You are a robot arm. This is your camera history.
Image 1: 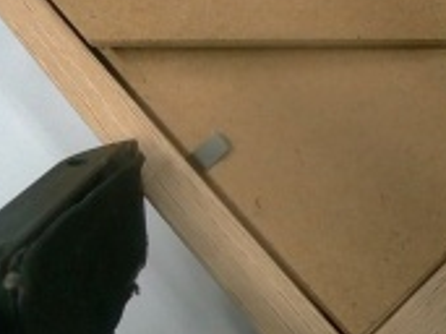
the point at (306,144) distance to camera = 103 mm
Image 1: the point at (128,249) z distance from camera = 89 mm
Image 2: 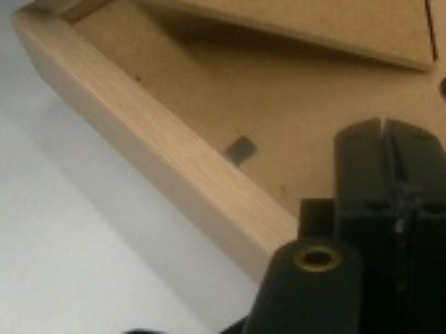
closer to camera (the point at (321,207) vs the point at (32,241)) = the point at (321,207)
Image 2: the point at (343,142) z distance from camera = 92 mm
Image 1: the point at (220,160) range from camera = 105 mm
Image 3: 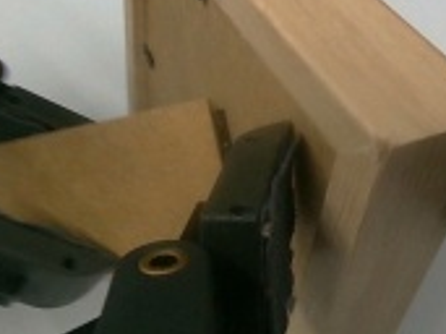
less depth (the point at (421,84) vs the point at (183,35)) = the point at (421,84)
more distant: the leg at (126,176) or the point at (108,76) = the point at (108,76)
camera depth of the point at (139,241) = 145 mm
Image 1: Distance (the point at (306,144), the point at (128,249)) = 36 mm
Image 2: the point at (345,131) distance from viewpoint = 96 mm
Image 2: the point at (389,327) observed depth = 75 mm
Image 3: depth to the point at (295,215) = 96 mm
